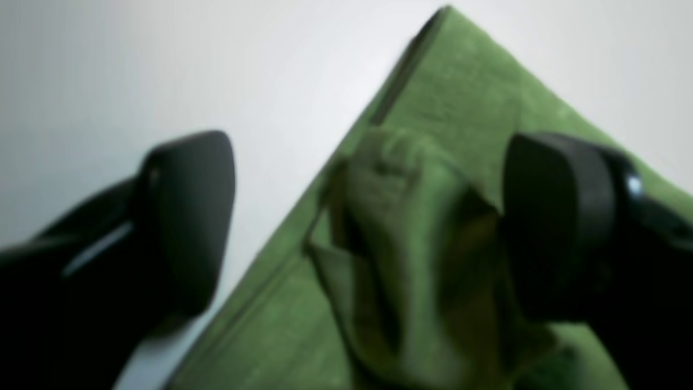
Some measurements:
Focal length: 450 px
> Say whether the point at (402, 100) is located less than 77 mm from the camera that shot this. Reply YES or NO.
NO
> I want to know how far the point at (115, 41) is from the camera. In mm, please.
124
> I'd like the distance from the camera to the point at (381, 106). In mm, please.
135
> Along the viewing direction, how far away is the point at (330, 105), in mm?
133
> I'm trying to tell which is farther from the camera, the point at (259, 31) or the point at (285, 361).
point at (259, 31)
